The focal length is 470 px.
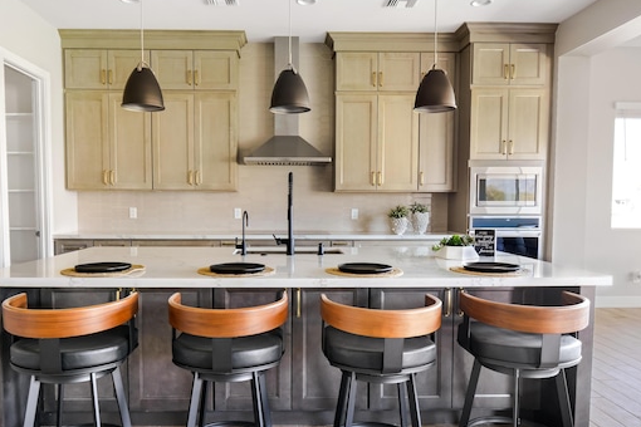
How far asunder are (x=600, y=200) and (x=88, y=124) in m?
5.62

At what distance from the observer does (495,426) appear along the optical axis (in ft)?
8.33

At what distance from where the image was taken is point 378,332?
5.67 ft

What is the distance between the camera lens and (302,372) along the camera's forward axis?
2.34m

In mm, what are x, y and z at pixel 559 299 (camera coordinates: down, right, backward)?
(425, 1168, -2342)

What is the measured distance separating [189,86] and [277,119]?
926 mm

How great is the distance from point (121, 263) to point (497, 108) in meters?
3.75

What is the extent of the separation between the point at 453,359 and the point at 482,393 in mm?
243

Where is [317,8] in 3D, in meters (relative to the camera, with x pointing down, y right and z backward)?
(-1.77, -0.04, -4.12)

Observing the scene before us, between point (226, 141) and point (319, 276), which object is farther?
point (226, 141)

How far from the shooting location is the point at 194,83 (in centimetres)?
459

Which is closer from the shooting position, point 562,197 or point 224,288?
point 224,288

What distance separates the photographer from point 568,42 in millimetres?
4420

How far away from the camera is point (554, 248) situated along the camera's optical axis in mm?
4598

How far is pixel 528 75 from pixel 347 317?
3786 millimetres

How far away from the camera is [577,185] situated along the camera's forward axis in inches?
181

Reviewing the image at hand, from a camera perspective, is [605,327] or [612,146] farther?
[612,146]

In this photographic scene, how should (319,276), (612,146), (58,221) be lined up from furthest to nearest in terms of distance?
1. (612,146)
2. (58,221)
3. (319,276)

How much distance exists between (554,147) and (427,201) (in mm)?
1287

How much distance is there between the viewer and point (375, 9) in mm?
4163

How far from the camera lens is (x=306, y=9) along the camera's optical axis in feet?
13.6

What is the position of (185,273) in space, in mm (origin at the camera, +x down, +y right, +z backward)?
(279, -632, -2129)

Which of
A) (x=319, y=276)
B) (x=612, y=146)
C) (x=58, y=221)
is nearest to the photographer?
(x=319, y=276)
